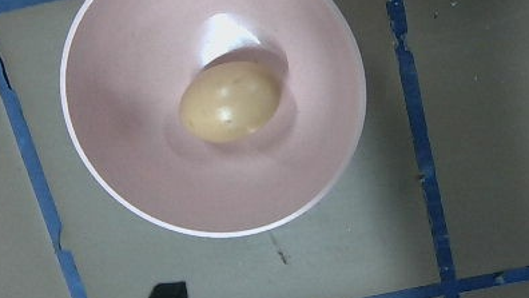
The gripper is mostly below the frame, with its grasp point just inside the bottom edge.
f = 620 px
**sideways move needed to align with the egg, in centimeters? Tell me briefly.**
I'd say 6.3 cm left.

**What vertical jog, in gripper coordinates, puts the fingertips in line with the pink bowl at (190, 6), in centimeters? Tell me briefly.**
You'd move 7.6 cm up.

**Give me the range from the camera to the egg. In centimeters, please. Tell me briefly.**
About 33.0 cm.

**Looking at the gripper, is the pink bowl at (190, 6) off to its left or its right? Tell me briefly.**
My answer: left.

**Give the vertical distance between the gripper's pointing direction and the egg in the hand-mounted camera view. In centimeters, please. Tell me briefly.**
Looks like 2.6 cm up.

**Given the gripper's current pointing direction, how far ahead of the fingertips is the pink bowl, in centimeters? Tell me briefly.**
About 15.5 cm along the axis.

